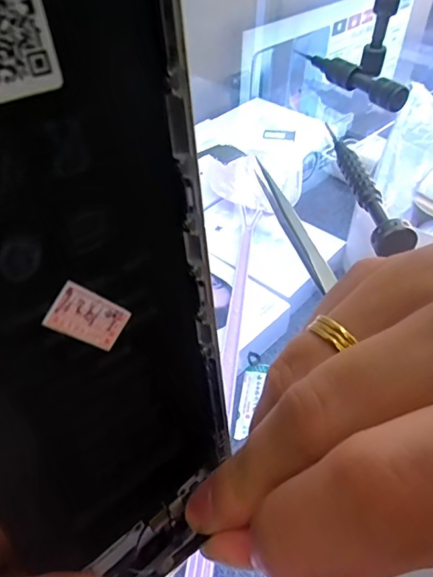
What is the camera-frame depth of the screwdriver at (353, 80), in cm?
33.7
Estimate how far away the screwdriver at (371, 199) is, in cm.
23.9
